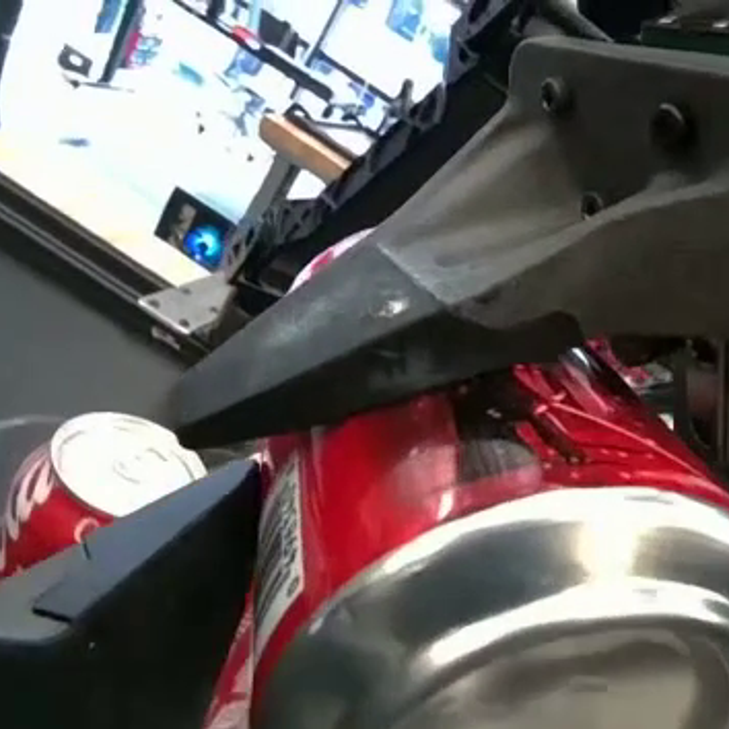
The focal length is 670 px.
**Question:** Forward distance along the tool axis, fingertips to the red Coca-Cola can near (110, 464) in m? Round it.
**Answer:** Something like 0.14 metres.

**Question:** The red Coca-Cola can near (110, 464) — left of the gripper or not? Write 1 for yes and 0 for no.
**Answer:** 1

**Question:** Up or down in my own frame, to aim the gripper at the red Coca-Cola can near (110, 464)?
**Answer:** Shift down.

